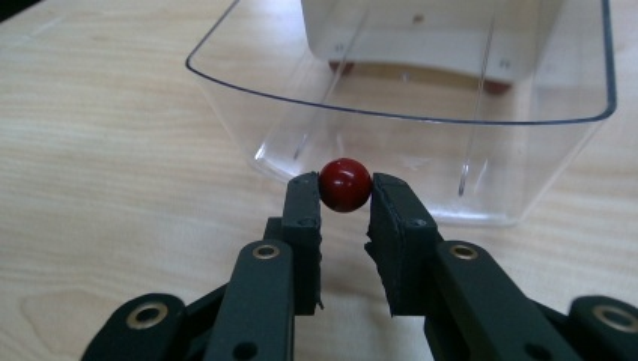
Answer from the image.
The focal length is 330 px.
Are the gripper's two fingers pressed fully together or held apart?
Held slightly apart
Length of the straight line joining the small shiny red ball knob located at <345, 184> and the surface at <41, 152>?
0.214 m.
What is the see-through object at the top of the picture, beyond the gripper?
It is a clear plastic container with a dark-looking rim.
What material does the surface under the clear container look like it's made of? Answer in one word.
Wood
